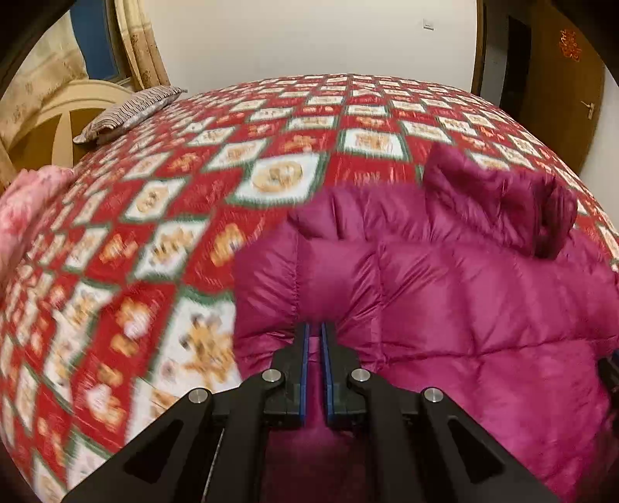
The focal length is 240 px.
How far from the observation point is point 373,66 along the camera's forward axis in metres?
1.29

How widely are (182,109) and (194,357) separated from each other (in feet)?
3.20

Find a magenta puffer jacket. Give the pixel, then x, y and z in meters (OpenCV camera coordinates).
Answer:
(445,294), at (0.081, 0.017, 0.129)

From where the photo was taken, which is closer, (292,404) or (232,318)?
(292,404)

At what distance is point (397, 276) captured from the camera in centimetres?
13.6

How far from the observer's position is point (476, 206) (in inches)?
6.59

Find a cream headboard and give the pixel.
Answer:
(58,116)

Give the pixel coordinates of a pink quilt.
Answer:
(23, 217)

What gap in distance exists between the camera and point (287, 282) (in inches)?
5.17

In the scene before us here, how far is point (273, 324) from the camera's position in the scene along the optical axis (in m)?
0.13

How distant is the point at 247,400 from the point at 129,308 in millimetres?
175

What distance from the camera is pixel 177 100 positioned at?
3.101 ft

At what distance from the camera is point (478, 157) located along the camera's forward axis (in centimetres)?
27.2

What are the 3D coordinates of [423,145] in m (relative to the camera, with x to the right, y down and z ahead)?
(0.160, -0.174, 0.283)

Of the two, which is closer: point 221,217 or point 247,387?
point 247,387

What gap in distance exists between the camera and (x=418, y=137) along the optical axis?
29.9 cm

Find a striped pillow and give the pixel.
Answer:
(128,112)

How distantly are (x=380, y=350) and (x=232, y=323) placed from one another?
0.09 metres

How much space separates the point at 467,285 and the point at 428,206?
0.08 metres

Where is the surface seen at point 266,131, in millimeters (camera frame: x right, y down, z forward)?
(-77, -228, 352)

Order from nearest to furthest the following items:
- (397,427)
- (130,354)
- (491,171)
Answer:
(397,427) → (130,354) → (491,171)
